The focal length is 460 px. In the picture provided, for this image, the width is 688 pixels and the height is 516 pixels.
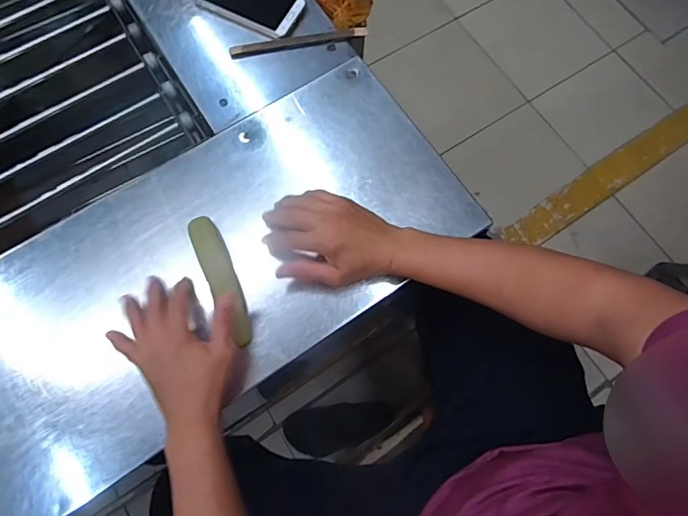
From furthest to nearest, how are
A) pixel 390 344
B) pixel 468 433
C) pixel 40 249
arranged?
pixel 390 344 → pixel 468 433 → pixel 40 249

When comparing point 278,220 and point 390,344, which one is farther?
point 390,344

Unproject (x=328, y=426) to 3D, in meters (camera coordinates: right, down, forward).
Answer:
(-0.040, 0.433, 1.237)

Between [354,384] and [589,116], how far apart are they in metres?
1.123

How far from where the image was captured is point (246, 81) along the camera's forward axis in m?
0.625

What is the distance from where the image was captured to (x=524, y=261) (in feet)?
1.478

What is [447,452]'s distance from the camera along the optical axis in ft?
2.116

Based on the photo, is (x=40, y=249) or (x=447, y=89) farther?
(x=447, y=89)

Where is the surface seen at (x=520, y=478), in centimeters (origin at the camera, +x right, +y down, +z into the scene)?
(16.1, 20.0, 43.3)

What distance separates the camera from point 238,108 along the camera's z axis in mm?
616

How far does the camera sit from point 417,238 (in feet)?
1.690

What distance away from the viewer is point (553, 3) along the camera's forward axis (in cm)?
153.4

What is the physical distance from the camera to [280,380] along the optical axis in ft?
4.044

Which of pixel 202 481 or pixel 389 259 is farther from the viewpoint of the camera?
pixel 389 259

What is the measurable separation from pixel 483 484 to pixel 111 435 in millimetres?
388

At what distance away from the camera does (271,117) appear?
0.606 m

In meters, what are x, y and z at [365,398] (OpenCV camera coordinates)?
(0.057, 0.363, 1.241)

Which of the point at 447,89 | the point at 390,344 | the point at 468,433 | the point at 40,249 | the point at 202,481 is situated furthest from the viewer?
the point at 447,89

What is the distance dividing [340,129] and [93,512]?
1059 millimetres

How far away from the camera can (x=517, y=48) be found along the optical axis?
1.465 metres

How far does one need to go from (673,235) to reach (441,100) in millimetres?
872

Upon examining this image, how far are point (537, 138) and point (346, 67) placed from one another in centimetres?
103.0

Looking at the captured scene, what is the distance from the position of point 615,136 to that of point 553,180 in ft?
0.835
